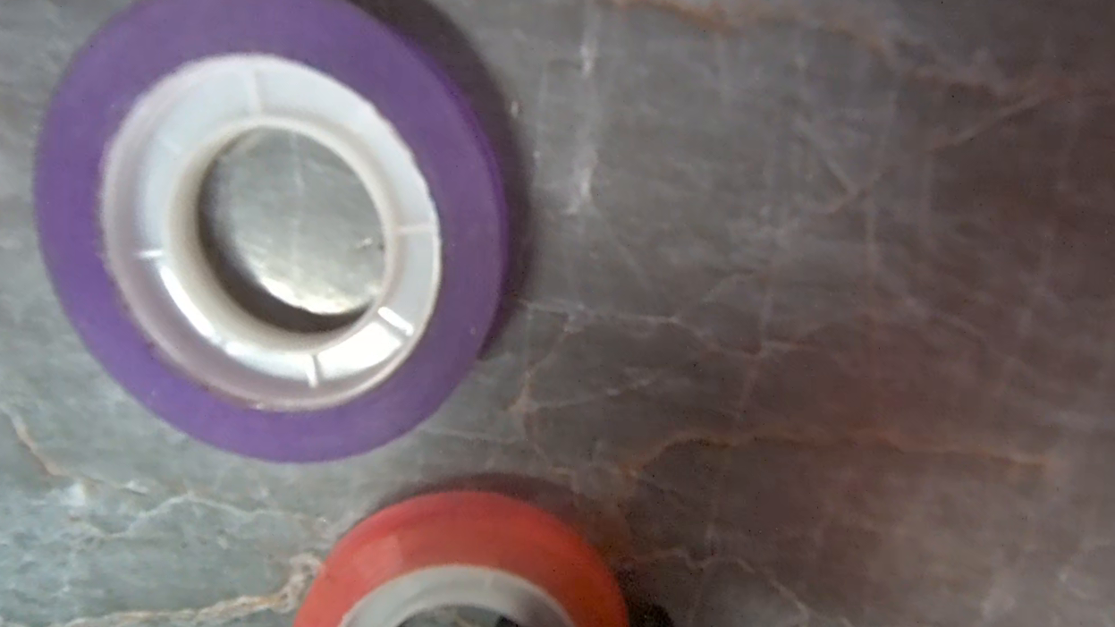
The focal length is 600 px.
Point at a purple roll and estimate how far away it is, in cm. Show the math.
Location: (223, 58)
Opposite edges: (144, 406), (393, 32)
Size in the image = √((393 - 144)² + (406 - 32)²) = 449 px
Actual size ≈ 5.4 cm
Depth = focal length × actual size / size in the image = 600 × 5.4 / 449 = 7.2 cm
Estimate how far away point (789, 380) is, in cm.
8.7
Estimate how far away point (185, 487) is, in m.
0.09
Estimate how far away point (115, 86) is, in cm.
6.7
